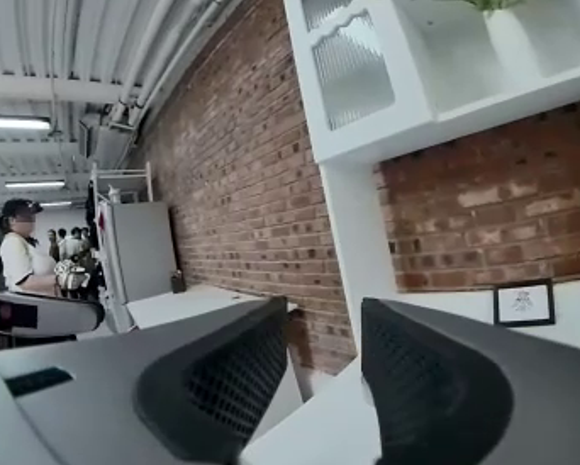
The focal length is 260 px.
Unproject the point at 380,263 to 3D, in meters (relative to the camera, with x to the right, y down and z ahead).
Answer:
(0.273, 0.102, 0.754)

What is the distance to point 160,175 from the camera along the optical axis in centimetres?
279.6

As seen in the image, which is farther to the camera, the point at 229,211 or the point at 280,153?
the point at 229,211

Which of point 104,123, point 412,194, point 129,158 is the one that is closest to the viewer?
point 412,194

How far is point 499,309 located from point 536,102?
20.18 inches

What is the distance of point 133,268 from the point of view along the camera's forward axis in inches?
87.14

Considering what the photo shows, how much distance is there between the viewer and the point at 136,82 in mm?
2275

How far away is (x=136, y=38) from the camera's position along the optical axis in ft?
6.056

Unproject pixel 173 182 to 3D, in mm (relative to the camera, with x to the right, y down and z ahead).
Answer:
(-1174, -467, 2450)

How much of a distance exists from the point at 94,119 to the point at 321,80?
3853 mm

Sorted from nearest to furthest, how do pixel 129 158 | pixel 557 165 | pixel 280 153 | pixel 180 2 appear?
pixel 557 165, pixel 280 153, pixel 180 2, pixel 129 158

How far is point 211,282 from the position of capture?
2.075 metres

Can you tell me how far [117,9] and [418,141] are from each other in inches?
100.23

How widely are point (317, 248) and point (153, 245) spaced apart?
1.892 metres

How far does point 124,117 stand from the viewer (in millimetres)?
2856

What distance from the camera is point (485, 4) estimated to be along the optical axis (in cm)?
27.9

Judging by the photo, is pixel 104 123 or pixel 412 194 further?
pixel 104 123

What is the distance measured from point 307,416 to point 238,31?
192.0 cm

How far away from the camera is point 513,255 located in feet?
1.896

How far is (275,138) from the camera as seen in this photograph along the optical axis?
122.0cm

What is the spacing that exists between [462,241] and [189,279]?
7.765 feet

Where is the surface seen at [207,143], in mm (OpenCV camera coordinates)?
(-625, -641, 1791)

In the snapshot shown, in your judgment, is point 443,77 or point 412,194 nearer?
point 443,77
